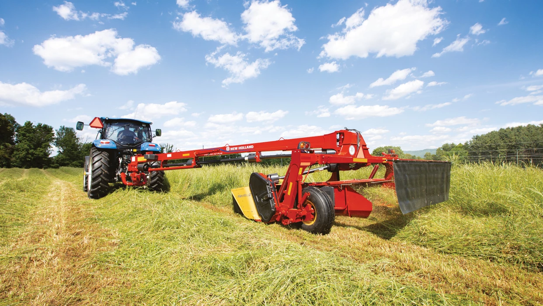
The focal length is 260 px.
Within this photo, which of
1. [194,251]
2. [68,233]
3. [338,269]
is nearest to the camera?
[338,269]

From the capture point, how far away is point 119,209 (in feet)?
15.6

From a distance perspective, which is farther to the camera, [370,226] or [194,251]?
[370,226]

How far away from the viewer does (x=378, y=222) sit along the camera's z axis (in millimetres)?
4523

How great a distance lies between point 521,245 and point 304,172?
108 inches

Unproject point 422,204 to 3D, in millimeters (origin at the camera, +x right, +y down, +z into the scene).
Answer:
(2112, 721, 3703)

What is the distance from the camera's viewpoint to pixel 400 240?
11.8ft

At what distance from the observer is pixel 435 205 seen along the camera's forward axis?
464cm

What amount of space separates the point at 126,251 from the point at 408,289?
278 cm

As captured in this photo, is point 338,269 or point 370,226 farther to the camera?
point 370,226

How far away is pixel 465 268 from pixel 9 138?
112ft

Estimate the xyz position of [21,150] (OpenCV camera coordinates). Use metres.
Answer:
(-21.38, -0.22, 22.62)

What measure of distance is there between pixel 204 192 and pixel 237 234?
481 cm

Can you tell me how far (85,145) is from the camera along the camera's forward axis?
27344 mm

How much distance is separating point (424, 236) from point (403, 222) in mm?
795

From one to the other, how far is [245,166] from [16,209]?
607 cm

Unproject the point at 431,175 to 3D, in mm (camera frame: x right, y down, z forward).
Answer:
(2420, 344, 4012)

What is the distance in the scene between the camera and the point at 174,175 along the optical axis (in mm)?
9531

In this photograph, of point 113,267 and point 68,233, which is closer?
point 113,267

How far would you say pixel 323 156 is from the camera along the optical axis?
3832 millimetres

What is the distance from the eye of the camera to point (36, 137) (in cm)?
2377

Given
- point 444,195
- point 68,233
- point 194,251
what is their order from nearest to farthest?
point 194,251, point 68,233, point 444,195

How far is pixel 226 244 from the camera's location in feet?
9.91
